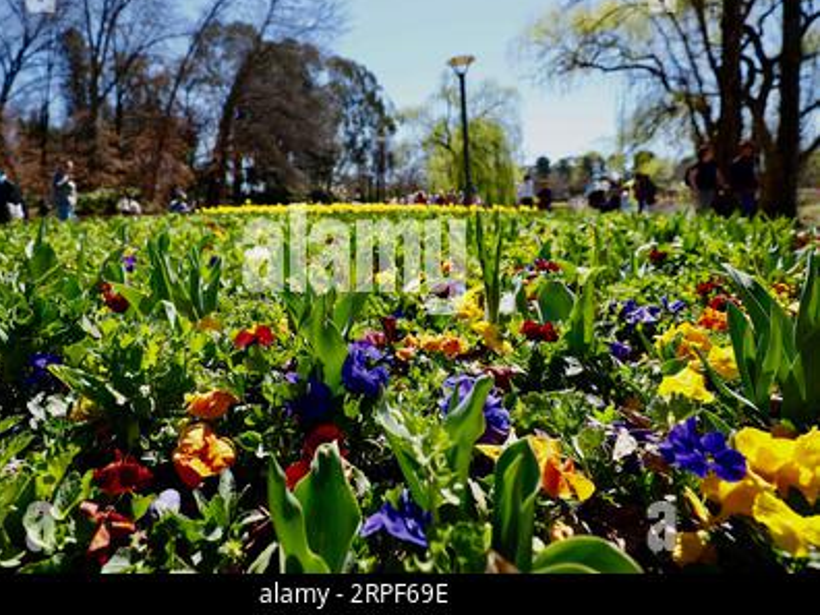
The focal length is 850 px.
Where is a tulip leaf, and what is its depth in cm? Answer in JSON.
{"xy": [330, 508], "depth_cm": 69.3}
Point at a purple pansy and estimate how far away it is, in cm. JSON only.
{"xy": [703, 452], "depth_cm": 71.8}
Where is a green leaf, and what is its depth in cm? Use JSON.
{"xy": [514, 504], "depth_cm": 68.8}
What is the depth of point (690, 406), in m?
0.787
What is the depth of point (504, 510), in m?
0.691
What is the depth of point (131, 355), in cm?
81.0
